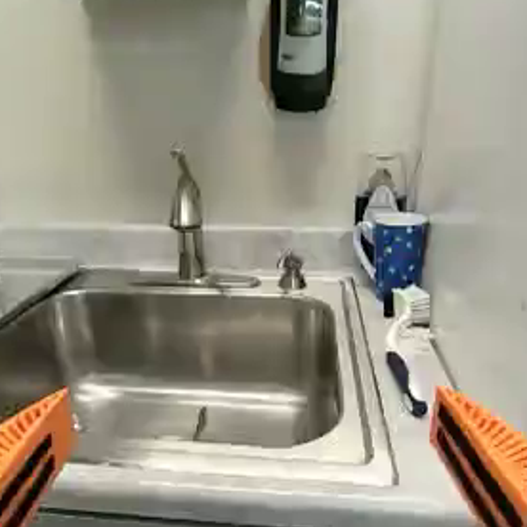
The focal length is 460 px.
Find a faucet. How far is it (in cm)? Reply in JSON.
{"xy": [186, 222], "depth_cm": 65.3}
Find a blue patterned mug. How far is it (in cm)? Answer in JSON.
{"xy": [398, 231], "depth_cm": 72.9}
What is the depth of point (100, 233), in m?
0.98
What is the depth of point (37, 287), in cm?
88.2
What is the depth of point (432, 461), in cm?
44.7
